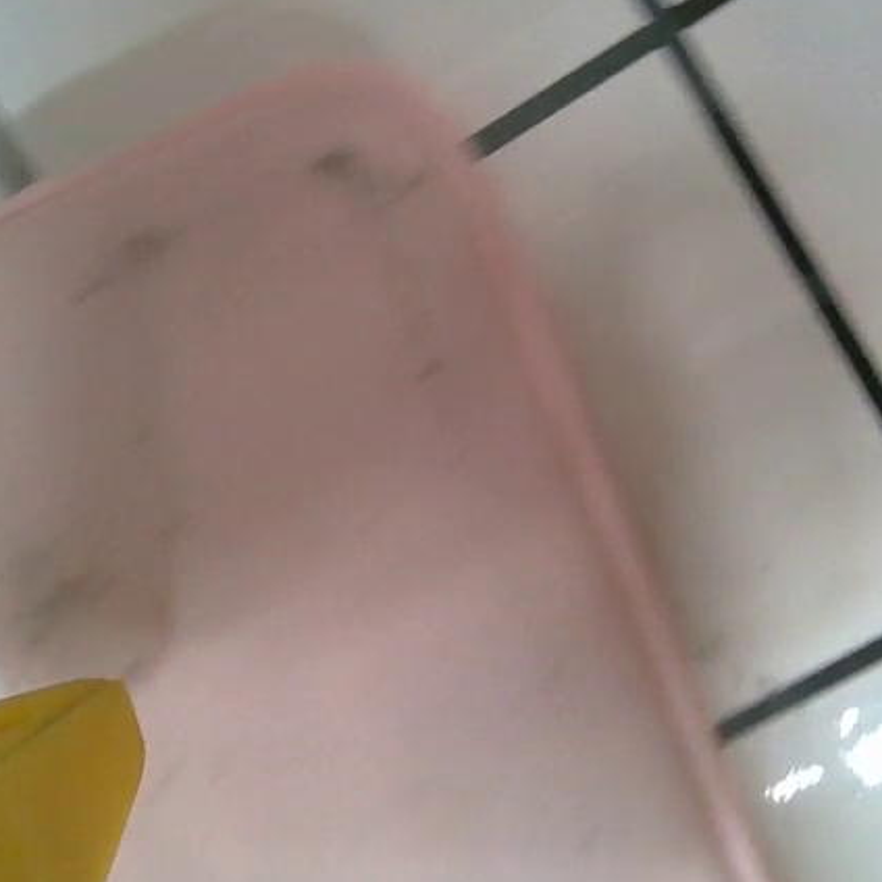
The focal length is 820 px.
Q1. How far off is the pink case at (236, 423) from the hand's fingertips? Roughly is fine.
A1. about 3 inches

